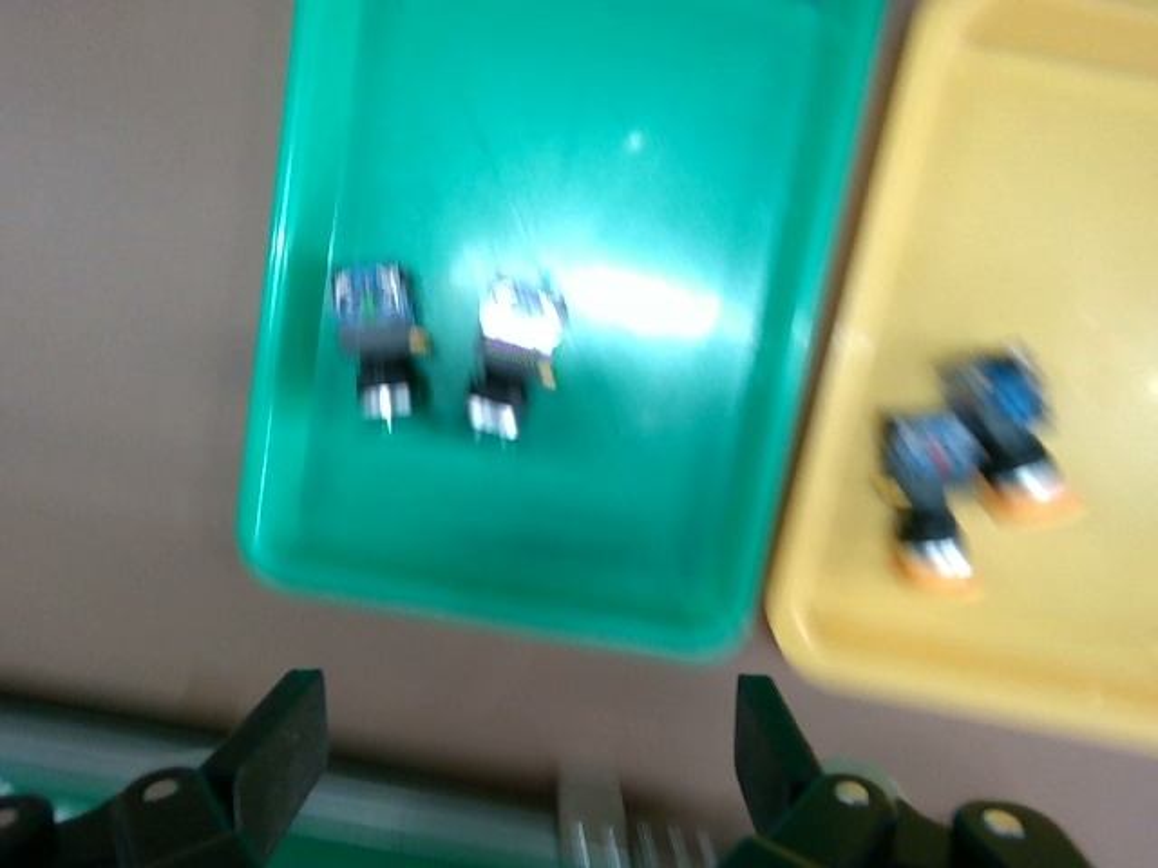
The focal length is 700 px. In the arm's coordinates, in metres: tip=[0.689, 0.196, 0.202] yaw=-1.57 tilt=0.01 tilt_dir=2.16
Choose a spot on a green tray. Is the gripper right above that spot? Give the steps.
Green tray: pixel (597, 145)
Spot straight below the gripper: (561, 507)
Error right in the picture ≈ 0.020 m
Error up in the picture ≈ 0.177 m
Picture right, in the arm's axes = (cos(yaw), sin(yaw)) = (cos(-1.57), sin(-1.57)) = (0.001, -1.000)
Picture up, in the arm's axes = (-sin(yaw), cos(yaw)) = (1.000, 0.001)
Move = error right × picture right + error up × picture up = 0.020 × (0.001, -1.000) + 0.177 × (1.000, 0.001) = (0.177, -0.020) m
Target = tip + move = (0.689, 0.196) + (0.177, -0.020) = (0.866, 0.176) m
Length of the move = √(0.177² + (-0.020)²) = 0.178 m
Lined up (within 0.02 m)? 0.178 ≥ 0.02, so no
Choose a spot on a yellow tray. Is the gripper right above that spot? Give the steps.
Yellow tray: pixel (1066, 109)
Spot straight below the gripper: (561, 507)
Error right in the picture ≈ 0.241 m
Error up in the picture ≈ 0.190 m
Picture right, in the arm's axes = (cos(yaw), sin(yaw)) = (cos(-1.57), sin(-1.57)) = (0.001, -1.000)
Picture up, in the arm's axes = (-sin(yaw), cos(yaw)) = (1.000, 0.001)
Move = error right × picture right + error up × picture up = 0.241 × (0.001, -1.000) + 0.190 × (1.000, 0.001) = (0.190, -0.241) m
Target = tip + move = (0.689, 0.196) + (0.190, -0.241) = (0.879, -0.045) m
Length of the move = √(0.190² + (-0.241)²) = 0.307 m
Lined up (within 0.02 m)? 0.307 ≥ 0.02, so no
